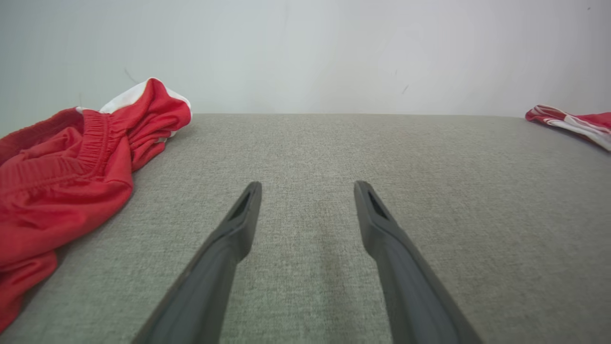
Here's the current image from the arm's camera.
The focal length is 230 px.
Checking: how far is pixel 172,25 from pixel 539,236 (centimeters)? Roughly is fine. 55
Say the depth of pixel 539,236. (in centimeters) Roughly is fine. 15
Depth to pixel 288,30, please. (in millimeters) 419
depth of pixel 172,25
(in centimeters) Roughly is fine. 40
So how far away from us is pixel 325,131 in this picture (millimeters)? 274
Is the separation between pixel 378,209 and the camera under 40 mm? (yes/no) no
